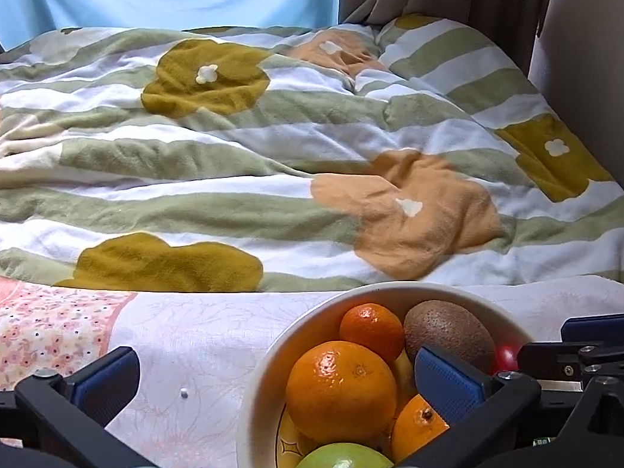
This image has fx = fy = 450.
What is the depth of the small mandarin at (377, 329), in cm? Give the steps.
Actual span ≈ 4.0 cm
Opposite edges: (344, 314), (404, 343)
Span in pixels = √((404 − 344)² + (343 − 314)²) = 67 px
Distance = focal length × actual span ÷ span in pixels = 450 × 4.0 ÷ 67 = 26.9 cm
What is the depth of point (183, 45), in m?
0.88
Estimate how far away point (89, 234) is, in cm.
61.9
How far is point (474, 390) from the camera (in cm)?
9.9
